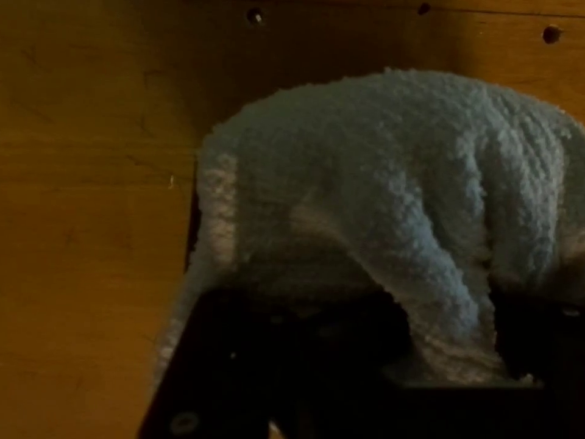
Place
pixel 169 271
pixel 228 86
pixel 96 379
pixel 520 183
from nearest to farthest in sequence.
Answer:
1. pixel 520 183
2. pixel 228 86
3. pixel 169 271
4. pixel 96 379

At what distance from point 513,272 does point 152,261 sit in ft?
0.758

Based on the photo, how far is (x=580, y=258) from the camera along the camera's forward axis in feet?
0.378

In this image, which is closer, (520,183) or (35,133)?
(520,183)

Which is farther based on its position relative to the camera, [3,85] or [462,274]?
[3,85]

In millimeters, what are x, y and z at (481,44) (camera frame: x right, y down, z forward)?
(102, -95, 235)

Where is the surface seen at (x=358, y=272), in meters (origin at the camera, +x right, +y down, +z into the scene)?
(0.019, 0.015, 0.127)

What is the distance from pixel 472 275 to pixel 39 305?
29.2 centimetres

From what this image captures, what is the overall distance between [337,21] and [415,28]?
4.2 cm

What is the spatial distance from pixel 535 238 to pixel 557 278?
1.8 centimetres

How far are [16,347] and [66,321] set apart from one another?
0.044 metres

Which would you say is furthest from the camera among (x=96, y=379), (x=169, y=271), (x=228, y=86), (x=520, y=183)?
(x=96, y=379)

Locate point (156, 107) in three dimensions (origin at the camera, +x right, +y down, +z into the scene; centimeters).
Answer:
(-7.7, -6.4, 26.4)

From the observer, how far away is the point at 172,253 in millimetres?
289

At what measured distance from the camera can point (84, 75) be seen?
263 millimetres

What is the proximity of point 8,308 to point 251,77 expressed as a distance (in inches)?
8.76

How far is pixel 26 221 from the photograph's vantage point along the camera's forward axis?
29.3cm

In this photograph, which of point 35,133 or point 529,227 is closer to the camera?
point 529,227

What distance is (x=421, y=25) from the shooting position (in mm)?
236

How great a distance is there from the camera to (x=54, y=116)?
27.2 cm

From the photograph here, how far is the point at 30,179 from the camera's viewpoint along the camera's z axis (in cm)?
28.5

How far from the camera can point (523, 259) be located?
0.113 m

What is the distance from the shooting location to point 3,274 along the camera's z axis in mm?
306
